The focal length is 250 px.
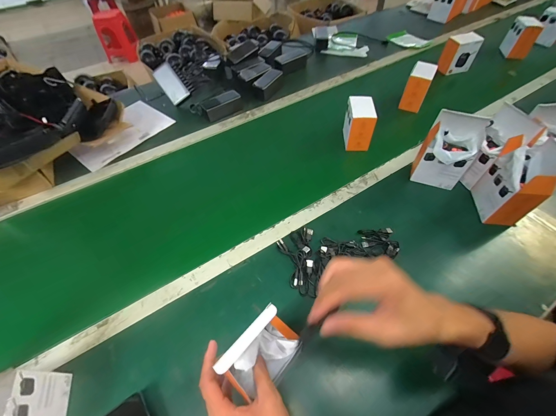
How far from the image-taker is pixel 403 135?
2.870 feet

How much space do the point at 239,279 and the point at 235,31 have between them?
93.79 inches

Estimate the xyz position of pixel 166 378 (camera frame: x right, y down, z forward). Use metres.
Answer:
(-0.184, 0.281, 0.418)

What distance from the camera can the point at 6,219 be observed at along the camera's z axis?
642 mm

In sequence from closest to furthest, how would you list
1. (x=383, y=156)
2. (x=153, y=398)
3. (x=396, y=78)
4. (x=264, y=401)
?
1. (x=264, y=401)
2. (x=153, y=398)
3. (x=396, y=78)
4. (x=383, y=156)

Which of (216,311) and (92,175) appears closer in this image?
(216,311)

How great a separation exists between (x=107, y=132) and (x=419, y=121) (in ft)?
3.115

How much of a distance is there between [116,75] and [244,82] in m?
1.384

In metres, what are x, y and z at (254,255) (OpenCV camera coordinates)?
(-0.051, 0.103, 0.542)

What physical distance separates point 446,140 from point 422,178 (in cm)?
9.9

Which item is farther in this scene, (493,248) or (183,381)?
(493,248)

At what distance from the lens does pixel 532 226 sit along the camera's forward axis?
1.789ft

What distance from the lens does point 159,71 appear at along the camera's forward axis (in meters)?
0.840

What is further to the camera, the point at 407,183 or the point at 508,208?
the point at 407,183

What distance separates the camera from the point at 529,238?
0.540 meters

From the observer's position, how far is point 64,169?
2.730ft

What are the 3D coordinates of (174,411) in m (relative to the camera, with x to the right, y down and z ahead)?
(-0.161, 0.315, 0.392)

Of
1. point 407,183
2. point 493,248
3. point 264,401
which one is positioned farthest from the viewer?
point 407,183

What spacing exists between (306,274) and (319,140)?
53.2cm

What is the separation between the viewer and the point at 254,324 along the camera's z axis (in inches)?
12.16

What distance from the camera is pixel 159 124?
810mm

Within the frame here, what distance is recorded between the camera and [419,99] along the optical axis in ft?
2.574

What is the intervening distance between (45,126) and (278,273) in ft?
2.197
